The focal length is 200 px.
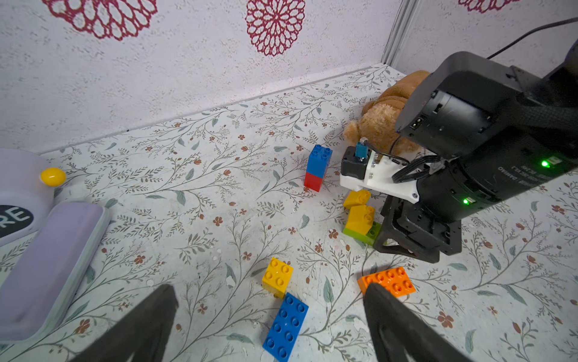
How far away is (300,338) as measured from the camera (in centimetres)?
25.4

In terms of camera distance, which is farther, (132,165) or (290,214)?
(132,165)

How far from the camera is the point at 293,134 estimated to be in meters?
0.49

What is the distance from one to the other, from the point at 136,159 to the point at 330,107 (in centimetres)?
49.1

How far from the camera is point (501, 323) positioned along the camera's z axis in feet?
0.86

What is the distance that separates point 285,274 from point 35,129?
1.953ft

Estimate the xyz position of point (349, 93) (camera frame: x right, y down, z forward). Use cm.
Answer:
(22.0, -23.7, 60.4)

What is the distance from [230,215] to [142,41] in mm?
389

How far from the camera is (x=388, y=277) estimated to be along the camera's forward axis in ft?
0.90

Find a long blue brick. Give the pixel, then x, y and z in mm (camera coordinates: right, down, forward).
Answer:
(286,326), at (13, 167, 244)

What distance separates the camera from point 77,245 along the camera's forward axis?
0.29 m

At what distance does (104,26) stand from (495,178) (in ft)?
2.02

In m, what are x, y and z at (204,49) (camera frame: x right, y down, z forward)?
(-0.168, -0.288, 0.482)

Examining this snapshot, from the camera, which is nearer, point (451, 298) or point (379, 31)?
point (451, 298)

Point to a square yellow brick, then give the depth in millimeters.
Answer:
(278,277), 259 millimeters

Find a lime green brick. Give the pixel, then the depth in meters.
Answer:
[366,236], 0.312 meters

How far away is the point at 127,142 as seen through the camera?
1.533ft

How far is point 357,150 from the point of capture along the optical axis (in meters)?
0.27

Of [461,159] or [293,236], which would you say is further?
[293,236]

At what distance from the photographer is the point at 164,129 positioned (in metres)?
0.50
